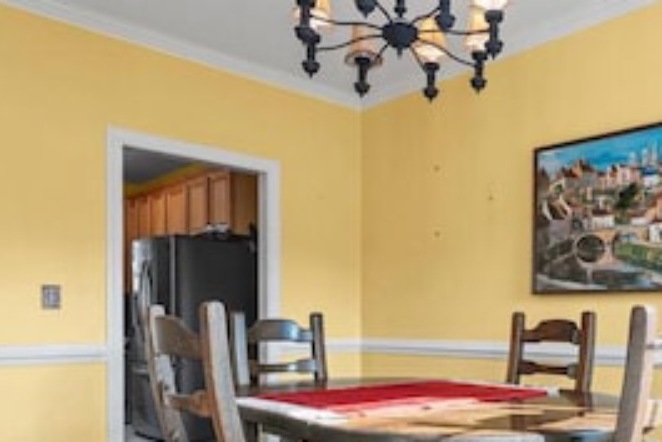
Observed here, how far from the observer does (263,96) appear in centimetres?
450

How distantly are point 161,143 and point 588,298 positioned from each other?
2.47 meters

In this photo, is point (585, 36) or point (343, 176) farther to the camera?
point (343, 176)

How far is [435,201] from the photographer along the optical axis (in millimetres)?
4202

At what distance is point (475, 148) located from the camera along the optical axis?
3.97m

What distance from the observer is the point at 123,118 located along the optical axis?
3.99m

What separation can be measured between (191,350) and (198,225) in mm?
4210

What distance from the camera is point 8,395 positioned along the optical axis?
11.4 feet

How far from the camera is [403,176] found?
14.7 feet

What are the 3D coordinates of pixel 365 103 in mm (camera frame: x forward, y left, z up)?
(4858, -286, 778)

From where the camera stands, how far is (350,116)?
488cm

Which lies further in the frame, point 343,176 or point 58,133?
point 343,176

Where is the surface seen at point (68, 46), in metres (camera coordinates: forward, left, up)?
(3.90, 1.25, 0.83)

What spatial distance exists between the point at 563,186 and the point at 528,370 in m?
1.10

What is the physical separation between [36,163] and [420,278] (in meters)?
2.13

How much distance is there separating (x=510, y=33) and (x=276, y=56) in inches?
54.9

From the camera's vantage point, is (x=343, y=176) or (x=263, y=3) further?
(x=343, y=176)

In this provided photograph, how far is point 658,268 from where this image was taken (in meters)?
2.90

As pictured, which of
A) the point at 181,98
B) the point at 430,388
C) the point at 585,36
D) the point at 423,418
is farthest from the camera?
the point at 181,98

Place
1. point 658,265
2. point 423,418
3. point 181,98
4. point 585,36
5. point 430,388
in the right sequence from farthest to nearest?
point 181,98, point 585,36, point 658,265, point 430,388, point 423,418

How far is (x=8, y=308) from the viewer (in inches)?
140

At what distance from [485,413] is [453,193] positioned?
2410mm

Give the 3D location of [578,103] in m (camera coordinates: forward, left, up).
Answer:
(3.40, -1.28, 0.60)
